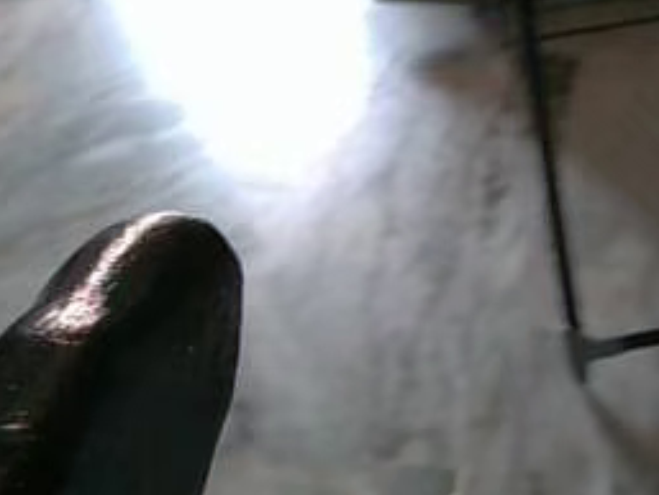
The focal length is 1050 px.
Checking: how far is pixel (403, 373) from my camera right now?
111.8 centimetres
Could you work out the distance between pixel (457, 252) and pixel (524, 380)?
21.9 centimetres
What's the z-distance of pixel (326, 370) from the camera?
114.6 centimetres
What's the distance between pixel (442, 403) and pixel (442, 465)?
7.7 centimetres
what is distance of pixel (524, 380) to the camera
107.4 centimetres
